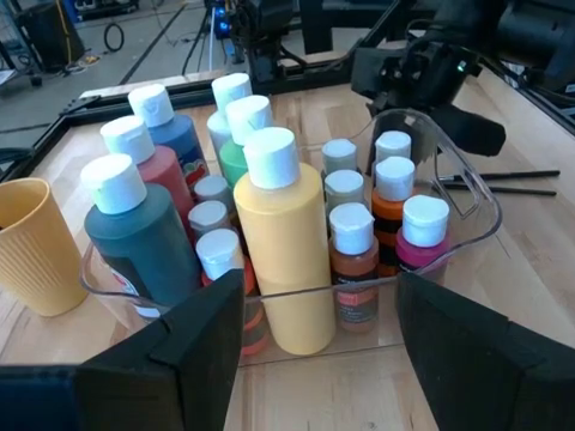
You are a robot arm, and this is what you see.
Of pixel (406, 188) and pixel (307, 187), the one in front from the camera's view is pixel (307, 187).
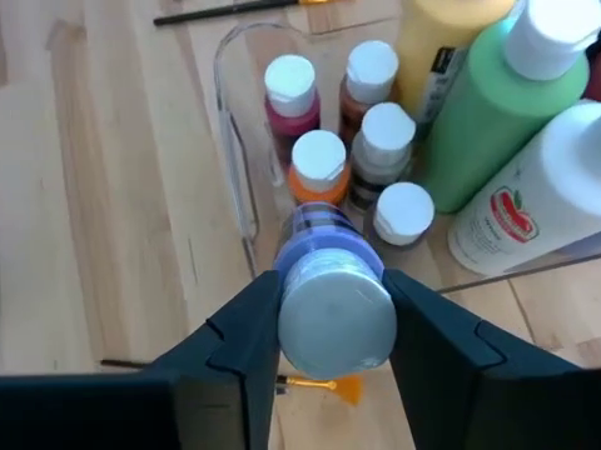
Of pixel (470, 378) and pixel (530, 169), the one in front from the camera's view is pixel (470, 378).
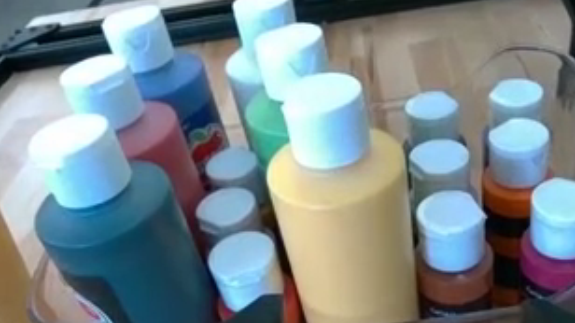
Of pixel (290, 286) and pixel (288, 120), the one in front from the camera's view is pixel (288, 120).
